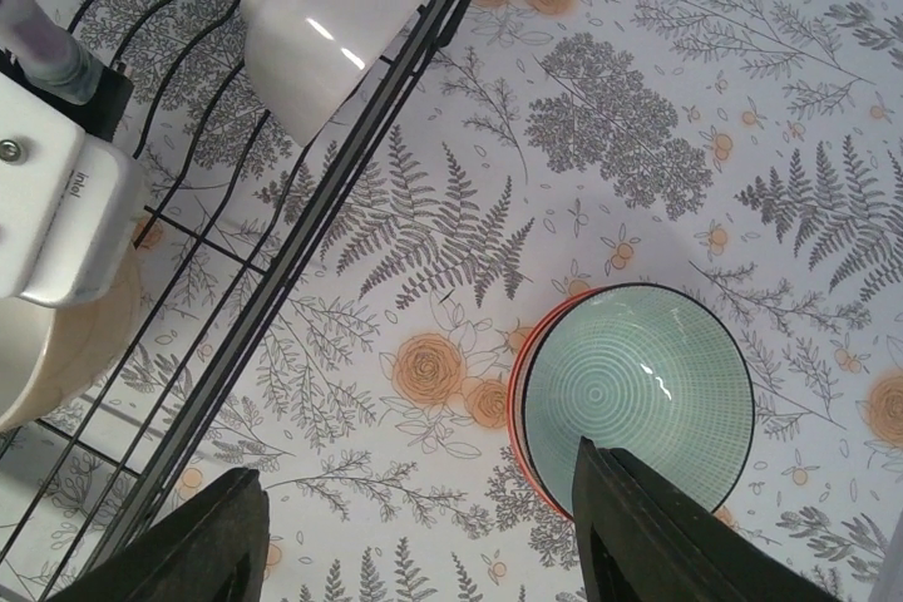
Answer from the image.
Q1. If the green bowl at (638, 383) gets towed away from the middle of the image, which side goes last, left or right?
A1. left

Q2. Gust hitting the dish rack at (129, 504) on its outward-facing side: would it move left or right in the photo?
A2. right

